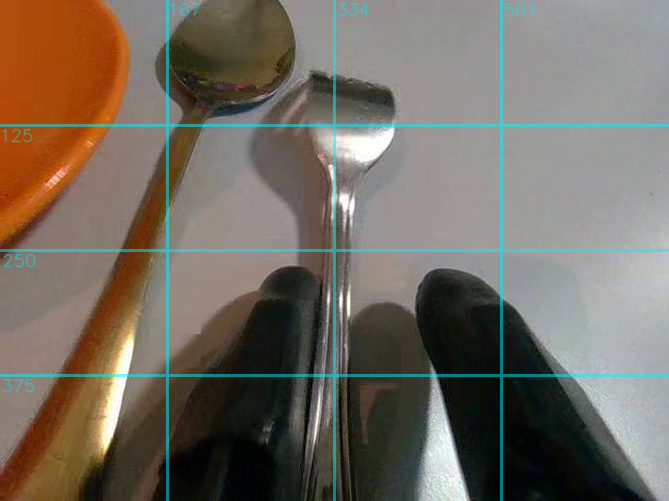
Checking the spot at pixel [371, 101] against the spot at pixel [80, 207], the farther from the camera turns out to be the spot at pixel [371, 101].
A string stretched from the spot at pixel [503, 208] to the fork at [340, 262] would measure 66 millimeters.
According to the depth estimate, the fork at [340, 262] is 113 millimeters from the camera.
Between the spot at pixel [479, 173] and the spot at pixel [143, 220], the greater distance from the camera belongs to the spot at pixel [479, 173].
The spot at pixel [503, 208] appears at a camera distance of 144 millimeters.
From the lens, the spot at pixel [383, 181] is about 139 millimeters away.
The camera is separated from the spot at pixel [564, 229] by 144 millimeters.
